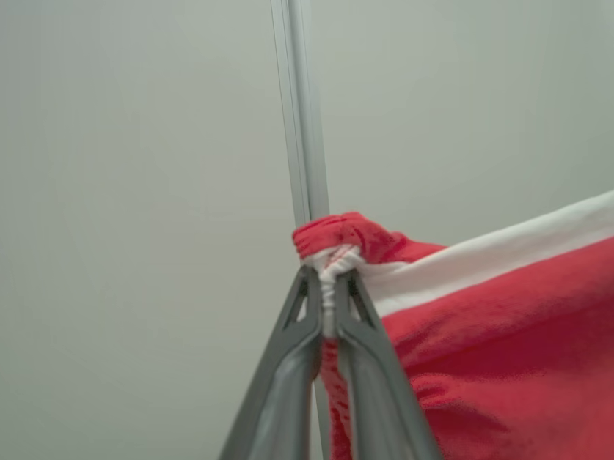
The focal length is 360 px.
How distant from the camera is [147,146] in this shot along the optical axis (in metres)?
0.528

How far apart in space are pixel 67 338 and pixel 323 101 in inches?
20.71

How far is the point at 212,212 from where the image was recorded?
1.866 feet

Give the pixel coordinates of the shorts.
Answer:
(562,348)

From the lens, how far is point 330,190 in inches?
25.50

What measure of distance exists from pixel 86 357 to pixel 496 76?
941mm

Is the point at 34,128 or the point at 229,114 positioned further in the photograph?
the point at 229,114

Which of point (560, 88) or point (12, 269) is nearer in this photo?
point (12, 269)

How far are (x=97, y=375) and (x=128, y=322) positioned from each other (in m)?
0.082

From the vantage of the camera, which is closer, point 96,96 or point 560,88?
point 96,96

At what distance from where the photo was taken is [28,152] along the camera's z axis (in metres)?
0.472

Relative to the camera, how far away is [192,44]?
1.782ft

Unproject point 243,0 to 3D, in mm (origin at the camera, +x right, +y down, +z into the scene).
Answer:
(-96, -349, 567)

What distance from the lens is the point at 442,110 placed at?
73.7 centimetres

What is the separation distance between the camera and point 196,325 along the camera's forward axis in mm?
566

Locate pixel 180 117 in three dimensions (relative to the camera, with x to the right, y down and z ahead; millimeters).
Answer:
(-182, -162, 544)

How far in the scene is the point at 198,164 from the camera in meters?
0.557

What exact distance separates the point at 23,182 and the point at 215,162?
0.784 feet
